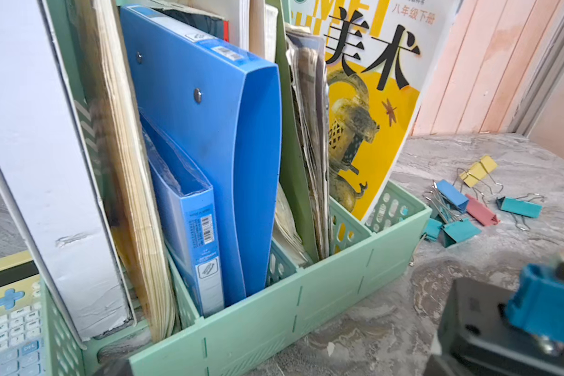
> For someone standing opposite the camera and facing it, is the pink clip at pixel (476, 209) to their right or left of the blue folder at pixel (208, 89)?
left
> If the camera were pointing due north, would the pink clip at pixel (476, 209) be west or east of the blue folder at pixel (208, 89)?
east
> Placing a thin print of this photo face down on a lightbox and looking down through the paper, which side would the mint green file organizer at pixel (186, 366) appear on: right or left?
right
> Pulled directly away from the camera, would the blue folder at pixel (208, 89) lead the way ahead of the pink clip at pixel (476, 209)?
no
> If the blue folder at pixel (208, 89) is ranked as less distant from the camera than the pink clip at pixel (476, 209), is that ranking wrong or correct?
correct
